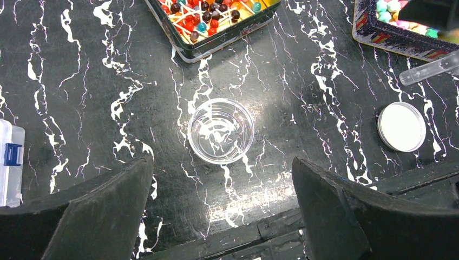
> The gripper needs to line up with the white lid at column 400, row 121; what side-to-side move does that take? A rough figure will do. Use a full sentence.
Laterally, the white lid at column 400, row 121 lies away from the gripper tips by 303 mm right.
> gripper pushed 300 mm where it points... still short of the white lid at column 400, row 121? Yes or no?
no
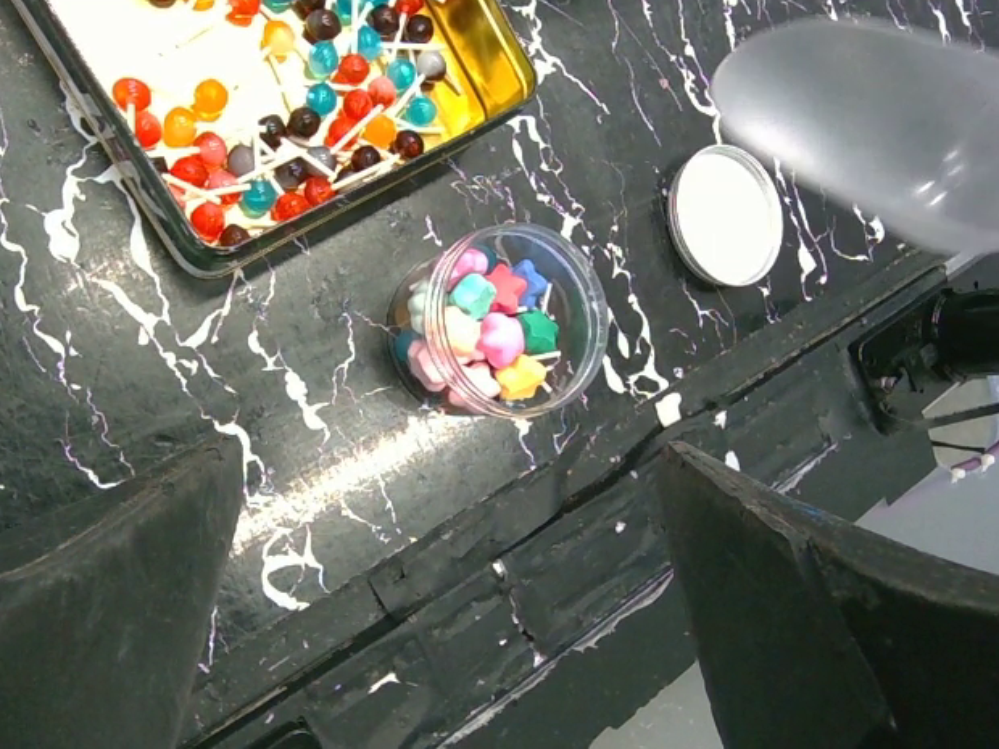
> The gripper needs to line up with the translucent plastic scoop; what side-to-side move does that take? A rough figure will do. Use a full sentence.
Laterally, the translucent plastic scoop lies away from the gripper tips by 158 mm right.
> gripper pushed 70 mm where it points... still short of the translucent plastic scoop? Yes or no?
yes
